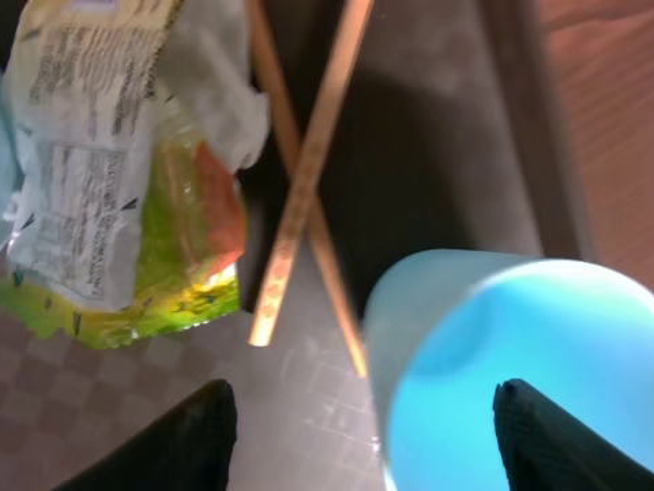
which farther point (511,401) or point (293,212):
point (293,212)
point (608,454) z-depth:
6 centimetres
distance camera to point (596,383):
12 centimetres
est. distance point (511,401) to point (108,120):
11 centimetres
